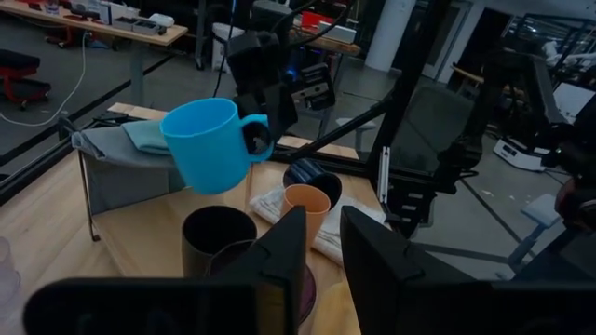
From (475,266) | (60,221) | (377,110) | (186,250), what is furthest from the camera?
(475,266)

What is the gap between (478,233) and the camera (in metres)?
2.44

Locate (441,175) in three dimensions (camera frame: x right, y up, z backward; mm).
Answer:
(430, -15, -911)

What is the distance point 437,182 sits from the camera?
917 mm

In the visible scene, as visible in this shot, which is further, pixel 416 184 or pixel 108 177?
pixel 416 184

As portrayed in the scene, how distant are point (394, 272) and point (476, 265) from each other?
243.5 centimetres

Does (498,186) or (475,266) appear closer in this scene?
(475,266)

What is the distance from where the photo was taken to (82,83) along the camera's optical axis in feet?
10.06

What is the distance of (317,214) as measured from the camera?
1.527ft

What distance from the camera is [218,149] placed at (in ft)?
1.06

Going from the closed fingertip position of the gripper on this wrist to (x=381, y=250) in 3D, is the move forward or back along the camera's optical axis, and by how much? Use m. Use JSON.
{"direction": "back", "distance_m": 0.039}

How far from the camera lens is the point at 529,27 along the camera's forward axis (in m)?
5.11

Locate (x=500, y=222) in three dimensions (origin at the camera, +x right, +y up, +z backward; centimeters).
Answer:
(178.6, -46.9, -266.3)

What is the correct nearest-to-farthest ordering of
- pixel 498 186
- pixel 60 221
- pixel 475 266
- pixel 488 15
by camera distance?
pixel 60 221, pixel 475 266, pixel 498 186, pixel 488 15

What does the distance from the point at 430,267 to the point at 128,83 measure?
3.99 meters

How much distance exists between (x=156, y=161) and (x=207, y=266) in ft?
0.68

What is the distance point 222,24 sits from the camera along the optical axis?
458.1 cm

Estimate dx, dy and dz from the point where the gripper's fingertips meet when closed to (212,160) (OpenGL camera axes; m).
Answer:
(-0.105, 0.030, -0.220)

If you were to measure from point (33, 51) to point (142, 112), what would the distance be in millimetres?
3805

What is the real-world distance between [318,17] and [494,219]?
2.40 m

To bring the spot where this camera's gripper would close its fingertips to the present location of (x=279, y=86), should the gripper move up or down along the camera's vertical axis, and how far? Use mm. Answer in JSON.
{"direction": "up", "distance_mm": 123}

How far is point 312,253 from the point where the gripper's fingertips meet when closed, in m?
0.48

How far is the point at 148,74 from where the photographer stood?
372.1cm

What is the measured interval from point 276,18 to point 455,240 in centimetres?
234.9

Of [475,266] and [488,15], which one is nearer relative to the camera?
[475,266]

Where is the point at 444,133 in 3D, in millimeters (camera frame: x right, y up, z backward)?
(762, 194, -1582)

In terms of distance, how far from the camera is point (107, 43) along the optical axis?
13.368ft
